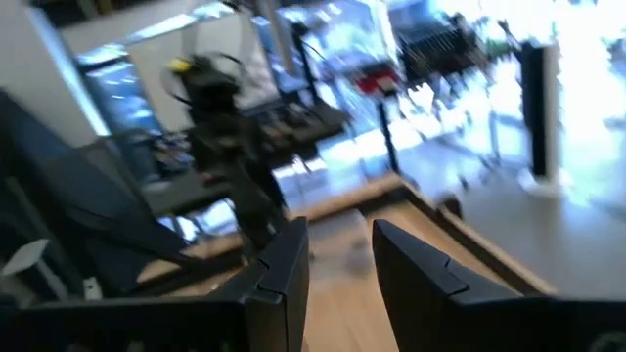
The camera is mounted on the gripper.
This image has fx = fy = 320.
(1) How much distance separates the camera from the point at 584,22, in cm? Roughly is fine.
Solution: Roughly 349 centimetres from the viewpoint.
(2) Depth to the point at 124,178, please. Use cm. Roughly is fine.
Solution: Close to 186 centimetres.
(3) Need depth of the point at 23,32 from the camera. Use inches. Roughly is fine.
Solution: I'd say 109 inches.
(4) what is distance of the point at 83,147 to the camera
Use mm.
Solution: Approximately 1768 millimetres.
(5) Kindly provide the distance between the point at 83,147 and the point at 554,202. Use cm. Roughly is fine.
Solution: Just about 278 centimetres.
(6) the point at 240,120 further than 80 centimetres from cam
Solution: Nope
